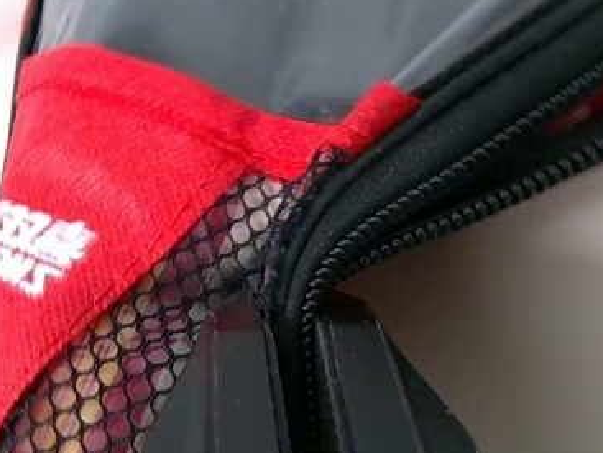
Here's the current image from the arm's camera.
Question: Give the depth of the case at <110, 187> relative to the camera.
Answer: The camera sees the case at <110, 187> at a depth of 105 mm.

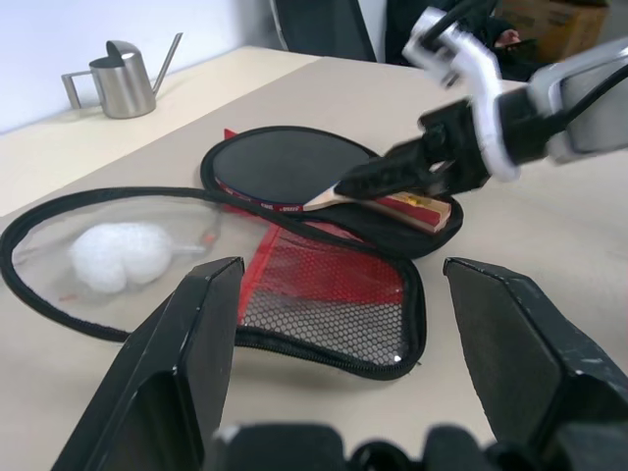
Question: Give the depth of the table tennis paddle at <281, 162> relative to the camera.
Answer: The camera sees the table tennis paddle at <281, 162> at a depth of 419 mm.

